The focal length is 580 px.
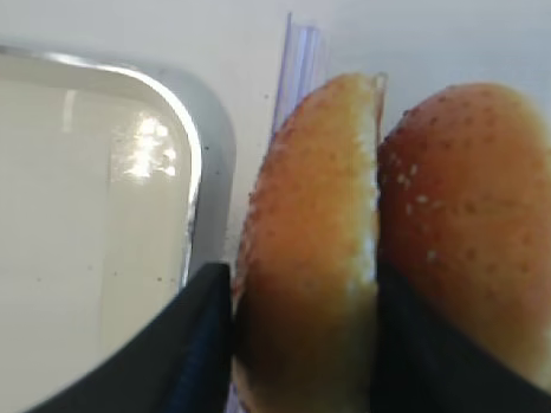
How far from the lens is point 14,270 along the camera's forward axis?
209 mm

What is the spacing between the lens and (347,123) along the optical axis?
11.5 cm

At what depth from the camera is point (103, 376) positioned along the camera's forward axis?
3.09 inches

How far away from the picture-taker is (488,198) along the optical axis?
0.365 ft

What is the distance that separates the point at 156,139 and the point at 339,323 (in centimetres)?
11.7

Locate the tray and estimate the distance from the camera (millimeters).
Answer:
[195,155], 180 millimeters

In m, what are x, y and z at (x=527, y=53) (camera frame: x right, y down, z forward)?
(0.084, -0.051, 0.188)

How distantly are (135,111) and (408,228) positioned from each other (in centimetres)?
11.3

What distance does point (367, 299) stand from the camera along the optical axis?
0.338ft

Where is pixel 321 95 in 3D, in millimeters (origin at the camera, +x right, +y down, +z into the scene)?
(10, -24, 125)

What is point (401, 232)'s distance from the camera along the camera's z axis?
0.12 metres

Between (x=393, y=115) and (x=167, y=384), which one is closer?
(x=167, y=384)

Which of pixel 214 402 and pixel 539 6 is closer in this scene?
pixel 214 402

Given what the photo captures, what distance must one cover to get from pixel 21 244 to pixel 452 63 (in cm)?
16.1

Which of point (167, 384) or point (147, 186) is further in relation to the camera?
point (147, 186)

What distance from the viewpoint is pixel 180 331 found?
0.296 feet

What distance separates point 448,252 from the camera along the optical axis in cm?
11.4

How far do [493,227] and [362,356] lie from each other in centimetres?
3.5
